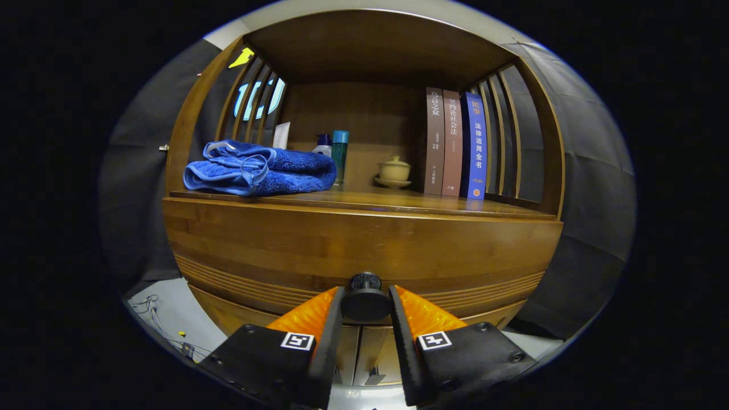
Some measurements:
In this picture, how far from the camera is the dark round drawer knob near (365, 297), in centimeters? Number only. 11.7
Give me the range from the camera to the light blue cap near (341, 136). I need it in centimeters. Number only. 37.0
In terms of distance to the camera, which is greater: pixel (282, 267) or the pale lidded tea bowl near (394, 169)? pale lidded tea bowl near (394, 169)
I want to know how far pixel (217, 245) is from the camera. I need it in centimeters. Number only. 13.1
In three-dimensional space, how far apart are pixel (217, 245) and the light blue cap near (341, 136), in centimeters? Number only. 33.7
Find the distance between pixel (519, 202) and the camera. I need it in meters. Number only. 0.239
